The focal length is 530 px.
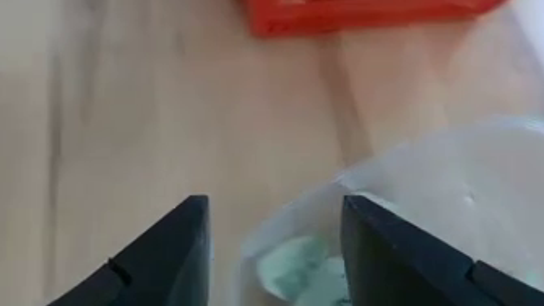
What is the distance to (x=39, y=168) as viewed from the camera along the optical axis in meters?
0.203

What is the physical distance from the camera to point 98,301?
0.206 ft

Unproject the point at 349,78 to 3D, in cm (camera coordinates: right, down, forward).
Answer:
(3.5, -3.4, 24.5)

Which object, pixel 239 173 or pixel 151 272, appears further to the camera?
pixel 239 173

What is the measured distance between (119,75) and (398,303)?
0.572 ft

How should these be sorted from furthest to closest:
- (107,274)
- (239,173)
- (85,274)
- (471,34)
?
(471,34), (239,173), (85,274), (107,274)

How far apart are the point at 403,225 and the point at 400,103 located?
0.159 meters

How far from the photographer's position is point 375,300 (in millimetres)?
93

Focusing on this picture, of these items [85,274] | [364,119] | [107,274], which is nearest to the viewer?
[107,274]

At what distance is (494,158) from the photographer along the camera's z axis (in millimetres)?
241

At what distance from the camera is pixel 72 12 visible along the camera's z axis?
23.4 centimetres

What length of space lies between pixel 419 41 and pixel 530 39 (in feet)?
0.195

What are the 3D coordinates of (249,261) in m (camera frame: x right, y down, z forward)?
(-0.009, 0.041, 0.204)

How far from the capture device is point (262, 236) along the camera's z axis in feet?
0.683

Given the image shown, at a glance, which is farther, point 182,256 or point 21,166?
point 21,166

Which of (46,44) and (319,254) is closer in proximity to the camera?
(319,254)

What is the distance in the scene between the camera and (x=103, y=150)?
0.691ft

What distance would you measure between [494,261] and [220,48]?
14.6 centimetres

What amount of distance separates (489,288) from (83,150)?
17.3 centimetres

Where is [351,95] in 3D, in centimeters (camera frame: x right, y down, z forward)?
(3.5, -2.6, 24.2)

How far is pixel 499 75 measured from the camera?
0.260 metres

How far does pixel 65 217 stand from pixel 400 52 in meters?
0.167

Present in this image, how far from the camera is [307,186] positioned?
220 millimetres
